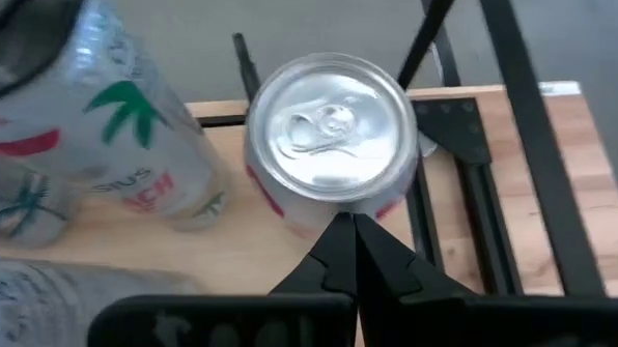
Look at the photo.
Operator: Please tell me the depth of the surface at (x=91, y=163) as seen from the camera. Measure in mm.
Robot: ~106 millimetres.
Operator: Which is further off, the surface at (x=445, y=249) or the surface at (x=366, y=179)?
Robot: The surface at (x=445, y=249).
Operator: ok so the surface at (x=411, y=215) and the surface at (x=240, y=252), which one is further away from the camera in this shot
Robot: The surface at (x=411, y=215).
Operator: Tell me how far into the scene the surface at (x=404, y=214) sits, measured from the camera. Measure in mm.
Robot: ~212 millimetres.
Operator: Could you work out the distance between the surface at (x=404, y=214) and the surface at (x=304, y=152)? Measure in mm.
Robot: ~128 millimetres.
